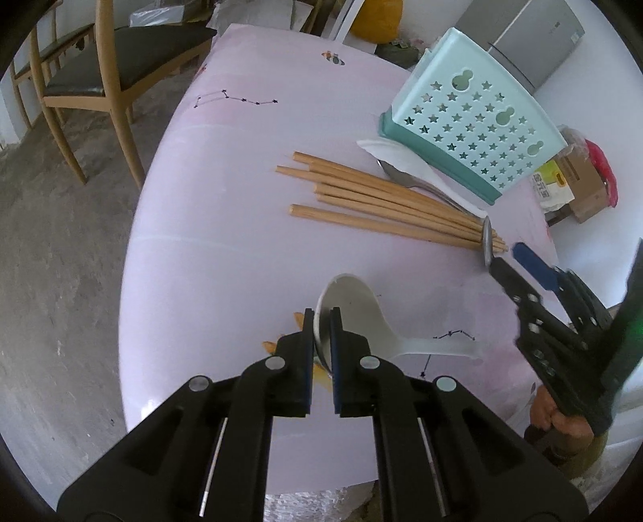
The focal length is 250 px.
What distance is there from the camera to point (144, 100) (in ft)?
2.344

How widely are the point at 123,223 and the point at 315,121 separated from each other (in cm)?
66.5

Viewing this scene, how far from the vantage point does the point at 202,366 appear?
108mm

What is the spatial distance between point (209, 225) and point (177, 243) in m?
0.023

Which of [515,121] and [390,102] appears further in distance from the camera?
[390,102]

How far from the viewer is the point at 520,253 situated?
0.545 ft

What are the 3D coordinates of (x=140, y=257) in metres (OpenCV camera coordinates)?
(-0.111, 0.000, 0.120)

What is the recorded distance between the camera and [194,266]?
126mm

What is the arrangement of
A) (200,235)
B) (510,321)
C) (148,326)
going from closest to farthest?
(148,326) → (200,235) → (510,321)

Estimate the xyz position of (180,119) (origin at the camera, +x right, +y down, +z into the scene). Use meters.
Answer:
(-0.128, -0.123, 0.169)

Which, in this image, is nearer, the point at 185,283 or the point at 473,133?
the point at 185,283

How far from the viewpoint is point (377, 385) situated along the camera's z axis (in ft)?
0.221

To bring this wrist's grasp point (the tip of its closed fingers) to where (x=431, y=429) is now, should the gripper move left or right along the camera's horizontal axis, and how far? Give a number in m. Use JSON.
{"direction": "right", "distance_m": 0.033}

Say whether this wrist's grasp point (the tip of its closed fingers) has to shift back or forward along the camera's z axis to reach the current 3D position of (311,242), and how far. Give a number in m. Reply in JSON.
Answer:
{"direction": "forward", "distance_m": 0.027}

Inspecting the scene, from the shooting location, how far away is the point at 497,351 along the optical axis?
0.181 metres

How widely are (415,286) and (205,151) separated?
18.5cm

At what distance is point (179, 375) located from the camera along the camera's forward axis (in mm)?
101

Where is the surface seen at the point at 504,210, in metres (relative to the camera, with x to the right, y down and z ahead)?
(0.270, -0.068, 0.290)

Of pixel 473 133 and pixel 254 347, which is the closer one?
pixel 254 347

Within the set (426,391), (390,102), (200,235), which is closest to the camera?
(426,391)

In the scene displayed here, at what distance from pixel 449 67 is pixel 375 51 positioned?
5.587 ft

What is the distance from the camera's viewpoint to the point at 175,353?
105mm

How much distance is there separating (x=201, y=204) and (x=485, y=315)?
251mm

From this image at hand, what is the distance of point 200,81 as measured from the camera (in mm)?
201

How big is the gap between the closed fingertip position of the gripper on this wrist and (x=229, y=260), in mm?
63

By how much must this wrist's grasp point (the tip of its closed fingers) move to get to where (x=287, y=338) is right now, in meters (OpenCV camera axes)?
(-0.014, -0.002, -0.036)

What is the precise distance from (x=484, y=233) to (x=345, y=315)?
0.536ft
